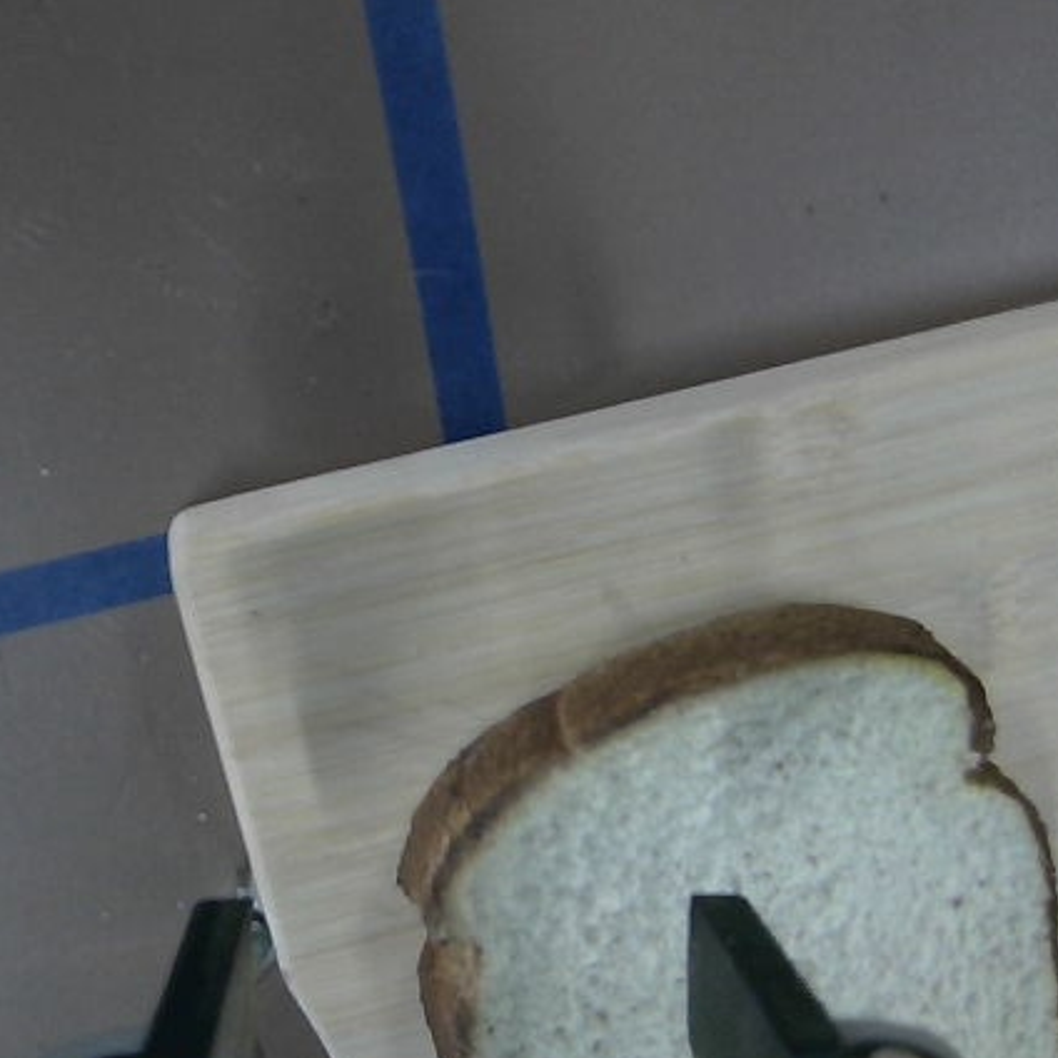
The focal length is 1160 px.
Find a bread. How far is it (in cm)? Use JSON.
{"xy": [784, 759], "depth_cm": 17.3}
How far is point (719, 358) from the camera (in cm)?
17.7
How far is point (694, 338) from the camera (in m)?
0.17
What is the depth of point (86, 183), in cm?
15.5
